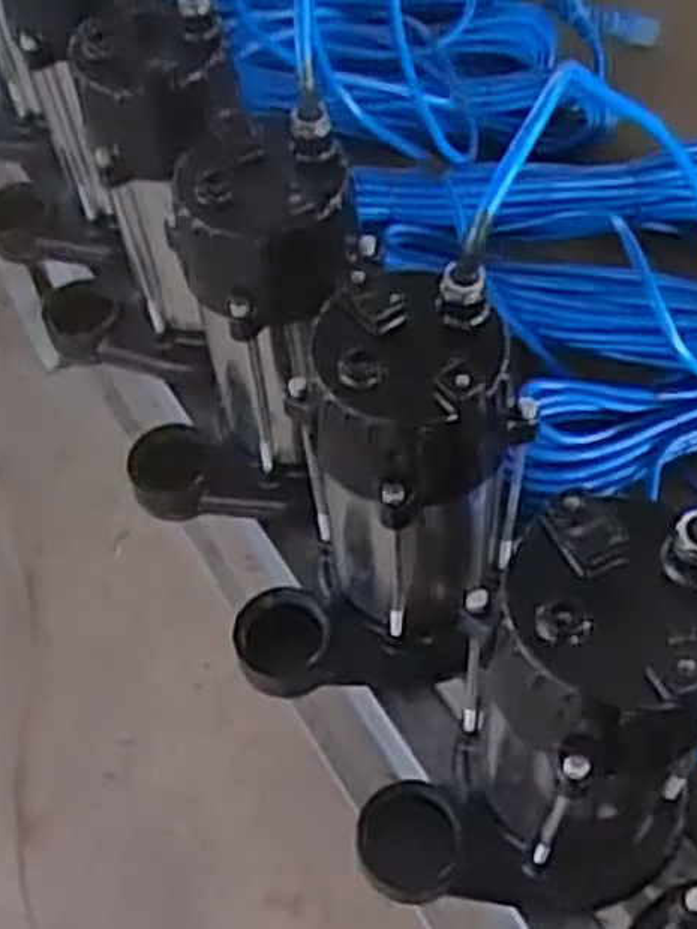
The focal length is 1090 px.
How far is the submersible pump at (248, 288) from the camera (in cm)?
60.5
